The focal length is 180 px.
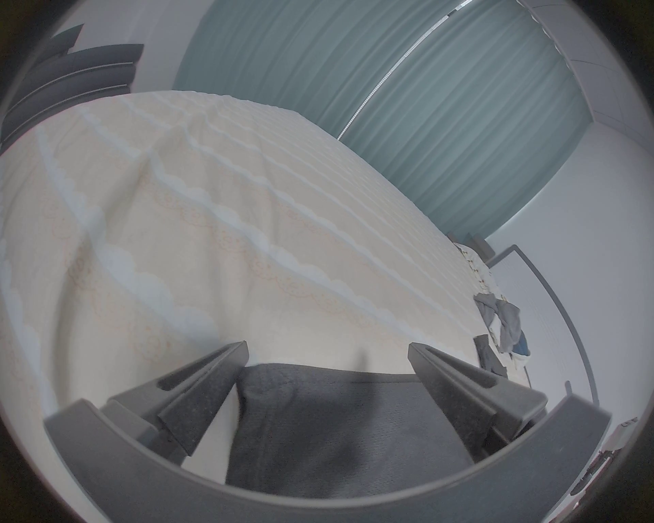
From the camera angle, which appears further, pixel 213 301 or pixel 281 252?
pixel 281 252

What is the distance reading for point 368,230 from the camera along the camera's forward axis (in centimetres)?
26.8

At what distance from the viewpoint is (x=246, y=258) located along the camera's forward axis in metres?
0.113

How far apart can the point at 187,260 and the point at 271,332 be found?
2.55 inches

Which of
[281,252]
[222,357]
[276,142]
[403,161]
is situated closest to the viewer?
[222,357]

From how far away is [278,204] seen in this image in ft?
0.561

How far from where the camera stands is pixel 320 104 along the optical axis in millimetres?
971

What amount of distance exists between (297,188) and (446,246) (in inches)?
37.91

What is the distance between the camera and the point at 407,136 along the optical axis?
1.034 meters

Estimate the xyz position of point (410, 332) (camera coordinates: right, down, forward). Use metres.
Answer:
(0.090, 0.077, 0.171)

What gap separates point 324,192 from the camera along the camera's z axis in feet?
0.848

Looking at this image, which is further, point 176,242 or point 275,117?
point 275,117

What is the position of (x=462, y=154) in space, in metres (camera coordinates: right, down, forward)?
(1.048, -0.825, 1.013)

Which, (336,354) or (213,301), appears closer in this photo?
(213,301)

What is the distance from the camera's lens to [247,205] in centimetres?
14.5

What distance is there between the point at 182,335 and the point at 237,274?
0.048m

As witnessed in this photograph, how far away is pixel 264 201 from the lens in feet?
0.532

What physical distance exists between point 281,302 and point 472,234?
207.2 centimetres

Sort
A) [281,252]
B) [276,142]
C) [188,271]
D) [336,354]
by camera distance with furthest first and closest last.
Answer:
[276,142], [281,252], [336,354], [188,271]

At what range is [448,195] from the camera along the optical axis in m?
1.259

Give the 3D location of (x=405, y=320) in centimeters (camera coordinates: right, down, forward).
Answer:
(8.7, 6.5, 17.9)

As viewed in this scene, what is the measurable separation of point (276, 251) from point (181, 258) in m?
0.067

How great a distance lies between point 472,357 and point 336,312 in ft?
1.021
